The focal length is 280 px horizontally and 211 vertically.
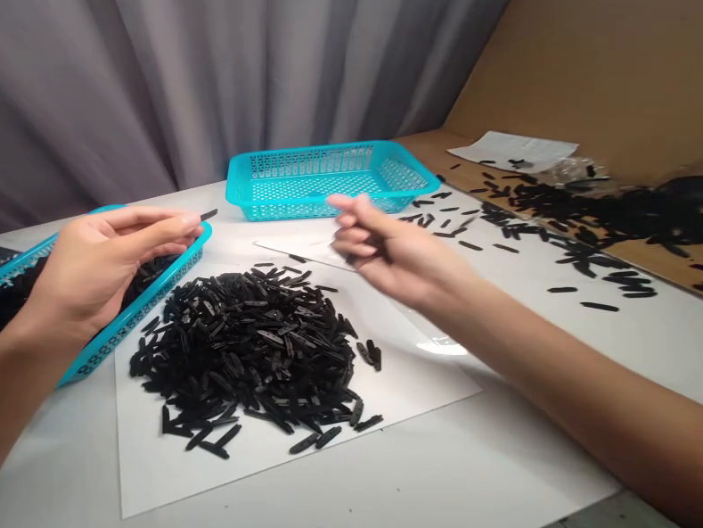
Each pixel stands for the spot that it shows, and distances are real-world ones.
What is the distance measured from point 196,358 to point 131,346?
8.4cm

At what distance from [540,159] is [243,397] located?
2.031 ft

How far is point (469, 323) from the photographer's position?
0.239m

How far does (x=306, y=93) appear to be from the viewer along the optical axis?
0.432 meters

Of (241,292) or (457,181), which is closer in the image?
(241,292)

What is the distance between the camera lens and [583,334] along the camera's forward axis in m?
0.352

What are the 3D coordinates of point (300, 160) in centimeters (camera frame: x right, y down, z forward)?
(-8.5, -24.9, 49.9)

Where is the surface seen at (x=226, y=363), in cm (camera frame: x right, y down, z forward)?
(-10.0, 11.2, 22.1)

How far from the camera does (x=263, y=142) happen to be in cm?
47.5

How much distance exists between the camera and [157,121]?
324 millimetres

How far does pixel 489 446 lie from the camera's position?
26.4cm

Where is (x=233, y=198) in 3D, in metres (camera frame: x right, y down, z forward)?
(-0.159, -0.126, 0.367)

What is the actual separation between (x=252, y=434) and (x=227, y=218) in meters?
0.347

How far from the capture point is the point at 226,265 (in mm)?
336

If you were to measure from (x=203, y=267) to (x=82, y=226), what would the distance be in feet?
0.671

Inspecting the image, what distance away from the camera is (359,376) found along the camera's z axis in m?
0.275

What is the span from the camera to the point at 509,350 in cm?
23.8

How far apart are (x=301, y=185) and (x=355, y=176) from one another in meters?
0.097

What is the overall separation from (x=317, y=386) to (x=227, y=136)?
50.3cm
